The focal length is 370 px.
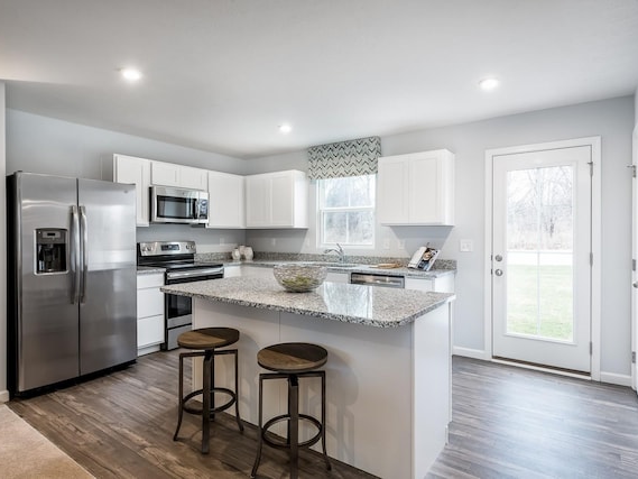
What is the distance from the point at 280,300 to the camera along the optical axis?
213 centimetres

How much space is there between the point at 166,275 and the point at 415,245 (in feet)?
9.21

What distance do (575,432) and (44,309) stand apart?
400 cm

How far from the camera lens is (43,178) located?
303 cm

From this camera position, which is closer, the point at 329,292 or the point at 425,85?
the point at 329,292

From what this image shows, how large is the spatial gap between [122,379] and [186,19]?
296 cm

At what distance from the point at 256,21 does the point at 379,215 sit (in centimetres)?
257

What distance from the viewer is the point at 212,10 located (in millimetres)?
1979

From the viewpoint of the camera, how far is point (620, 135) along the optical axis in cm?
314

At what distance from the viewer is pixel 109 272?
3450 mm

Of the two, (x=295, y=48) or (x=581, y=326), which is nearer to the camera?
(x=295, y=48)

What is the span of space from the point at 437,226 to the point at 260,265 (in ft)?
7.52

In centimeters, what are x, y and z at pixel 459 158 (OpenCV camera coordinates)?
(150, -87, 396)

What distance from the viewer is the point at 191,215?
4.66 meters

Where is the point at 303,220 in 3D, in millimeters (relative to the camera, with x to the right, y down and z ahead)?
(-215, -265, 5190)

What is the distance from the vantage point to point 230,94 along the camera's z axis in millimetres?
3176

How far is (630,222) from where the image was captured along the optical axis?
3098 mm

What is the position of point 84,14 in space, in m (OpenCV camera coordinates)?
(-1.24, -1.19, 2.00)

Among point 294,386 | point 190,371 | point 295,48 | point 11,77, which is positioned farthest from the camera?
point 190,371

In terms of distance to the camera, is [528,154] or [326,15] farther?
[528,154]

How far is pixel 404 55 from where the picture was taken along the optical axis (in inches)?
96.0

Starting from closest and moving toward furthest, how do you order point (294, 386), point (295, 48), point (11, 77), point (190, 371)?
point (294, 386) → point (295, 48) → point (11, 77) → point (190, 371)

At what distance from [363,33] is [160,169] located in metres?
3.12
